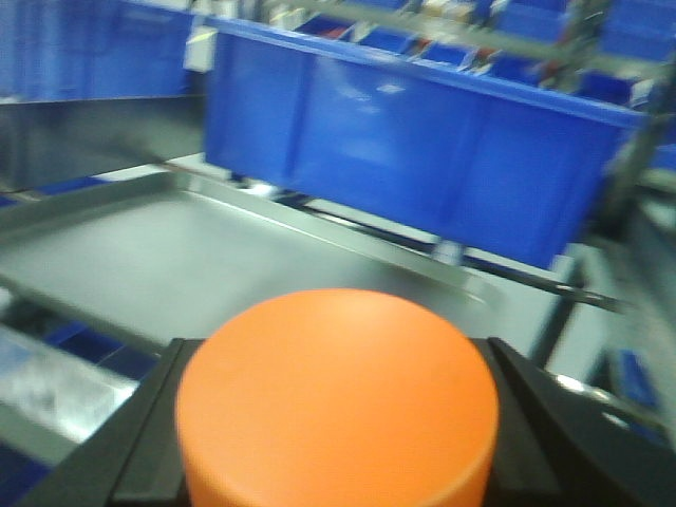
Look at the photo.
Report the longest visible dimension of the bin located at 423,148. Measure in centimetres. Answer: 44.1 cm.
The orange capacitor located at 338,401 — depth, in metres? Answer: 0.073 m.
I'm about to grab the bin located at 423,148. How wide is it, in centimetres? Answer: 16.9 cm.
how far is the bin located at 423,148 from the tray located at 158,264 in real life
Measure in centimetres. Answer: 30.8 cm.
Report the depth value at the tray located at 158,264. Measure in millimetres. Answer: 377 mm.
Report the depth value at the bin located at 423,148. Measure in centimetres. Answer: 56.0 cm.
